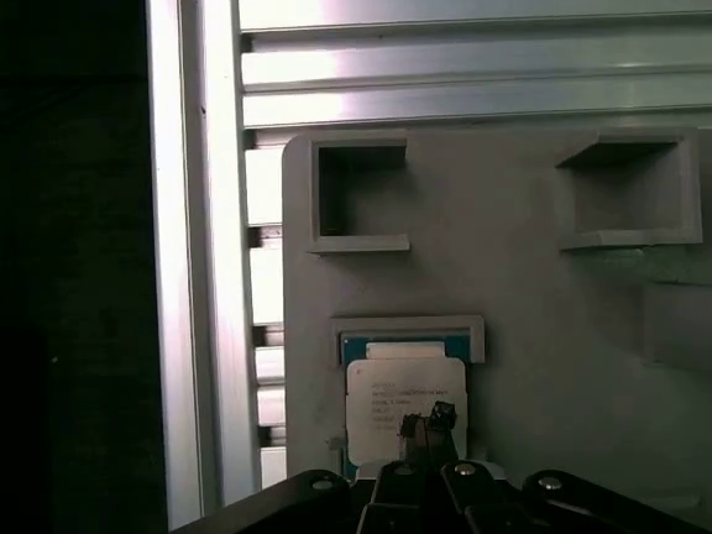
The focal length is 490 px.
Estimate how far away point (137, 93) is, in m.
1.024
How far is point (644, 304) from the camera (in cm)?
19.2
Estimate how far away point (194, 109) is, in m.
0.199
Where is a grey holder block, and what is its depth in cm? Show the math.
Pixel: (631, 187)
Edges: (559, 190), (699, 185)
Size in pixels = sqrt((699 - 559)^2 + (190 - 185)^2) = 140 px
Real size ≈ 5.0 cm
Distance = focal length * real size / size in pixels = 490 * 5.0 / 140 = 17.5 cm
